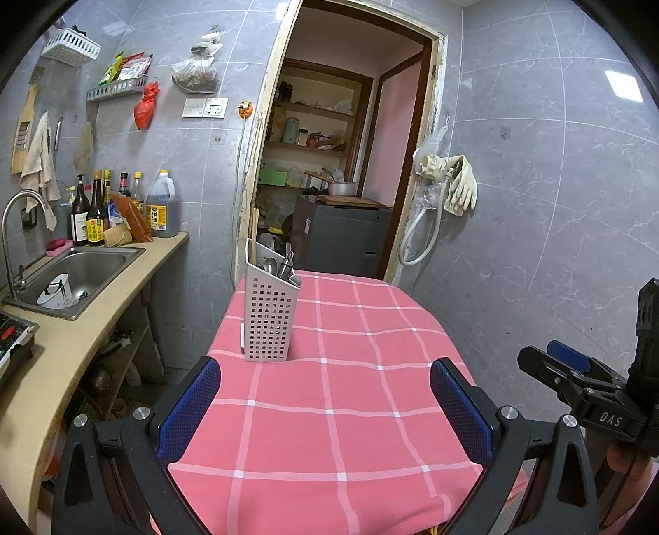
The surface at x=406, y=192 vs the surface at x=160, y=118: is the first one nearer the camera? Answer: No
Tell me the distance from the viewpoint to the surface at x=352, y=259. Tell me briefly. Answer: The surface at x=352, y=259 sits 155.1 cm from the camera.
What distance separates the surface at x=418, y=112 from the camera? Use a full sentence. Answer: From the lens, the surface at x=418, y=112 is about 95.3 cm away.
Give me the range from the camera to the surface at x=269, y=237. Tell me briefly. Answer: The surface at x=269, y=237 sits 197.5 cm from the camera.
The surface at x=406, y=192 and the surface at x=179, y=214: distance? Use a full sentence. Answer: The actual distance between the surface at x=406, y=192 and the surface at x=179, y=214 is close to 99.4 cm.
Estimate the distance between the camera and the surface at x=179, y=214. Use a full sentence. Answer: The surface at x=179, y=214 has a depth from the camera of 85.6 cm.
